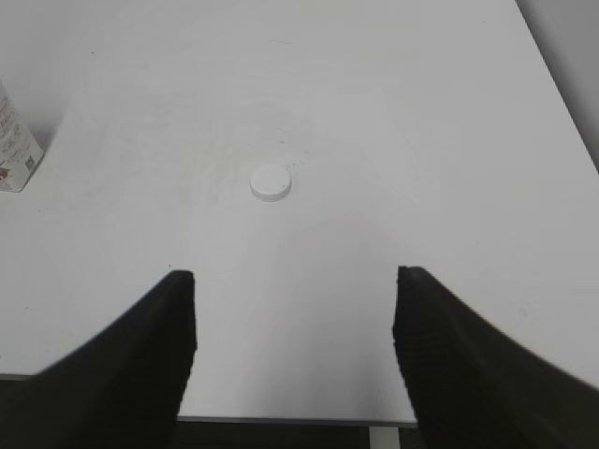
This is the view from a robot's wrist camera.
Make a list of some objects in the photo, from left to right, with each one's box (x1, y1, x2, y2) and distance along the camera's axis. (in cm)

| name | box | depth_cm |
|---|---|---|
| white box | [0, 83, 44, 192] | 42.0 |
| white round cap | [251, 164, 292, 202] | 43.4 |

